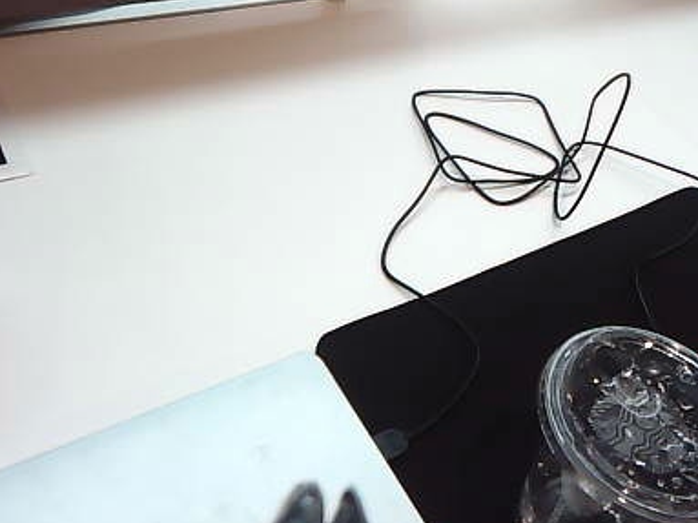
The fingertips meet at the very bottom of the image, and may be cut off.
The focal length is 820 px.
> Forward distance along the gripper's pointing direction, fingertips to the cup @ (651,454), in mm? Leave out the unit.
184
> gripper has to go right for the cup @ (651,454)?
yes
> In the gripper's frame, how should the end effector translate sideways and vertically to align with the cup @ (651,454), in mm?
right by 108 and down by 184
